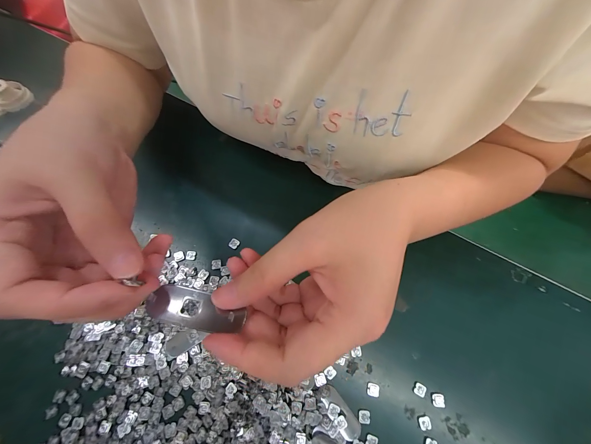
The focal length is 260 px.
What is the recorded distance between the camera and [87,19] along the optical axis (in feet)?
0.758

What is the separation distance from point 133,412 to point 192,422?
0.056 m

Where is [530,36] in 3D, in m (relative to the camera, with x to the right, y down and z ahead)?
(0.129, -0.101, 0.140)

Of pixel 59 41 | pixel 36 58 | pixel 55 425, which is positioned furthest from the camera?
pixel 59 41

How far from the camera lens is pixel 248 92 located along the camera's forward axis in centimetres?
20.9

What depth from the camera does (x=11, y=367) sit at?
249 millimetres

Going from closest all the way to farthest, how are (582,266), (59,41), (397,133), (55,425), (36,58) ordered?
(397,133), (55,425), (36,58), (59,41), (582,266)

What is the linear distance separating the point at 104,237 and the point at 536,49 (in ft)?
0.793

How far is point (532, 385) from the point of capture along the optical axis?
250mm

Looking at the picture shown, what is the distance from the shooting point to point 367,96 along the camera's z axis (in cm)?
18.0

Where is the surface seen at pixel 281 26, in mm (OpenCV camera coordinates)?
(-9, -130, 170)

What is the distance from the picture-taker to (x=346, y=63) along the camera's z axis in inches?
6.81

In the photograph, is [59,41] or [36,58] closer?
[36,58]

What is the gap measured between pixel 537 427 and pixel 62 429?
0.435 meters

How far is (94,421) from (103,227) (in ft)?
0.782

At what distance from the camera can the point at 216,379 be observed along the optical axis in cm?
24.3

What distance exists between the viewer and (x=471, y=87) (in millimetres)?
162

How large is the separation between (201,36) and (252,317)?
7.80 inches

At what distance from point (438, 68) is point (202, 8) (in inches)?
6.36

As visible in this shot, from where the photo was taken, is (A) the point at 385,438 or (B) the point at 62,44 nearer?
(A) the point at 385,438

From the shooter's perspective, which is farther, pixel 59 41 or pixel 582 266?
pixel 582 266

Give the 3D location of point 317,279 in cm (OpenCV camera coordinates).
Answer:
(1.1, 2.8, 12.6)

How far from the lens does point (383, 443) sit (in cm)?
22.9
